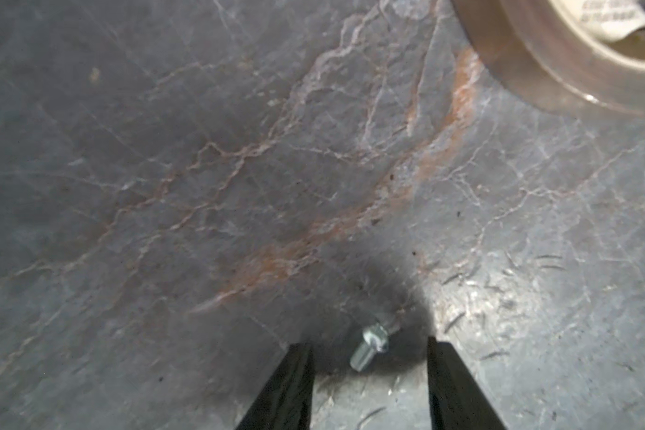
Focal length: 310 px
- How much left-right adjustment before the fingers are lined up with the brown tape roll?
- From here, 47 mm right.
- Give the along-axis distance from the fingertip plane to the brown tape roll.
- Approx. 13 mm.
- How far left/right must the TCP travel to sit in line with the screw?
- I'd say 3 mm right.
- From the fingertips, how far forward (along the gripper axis) is the screw?
- Roughly 5 mm ahead of the tips.
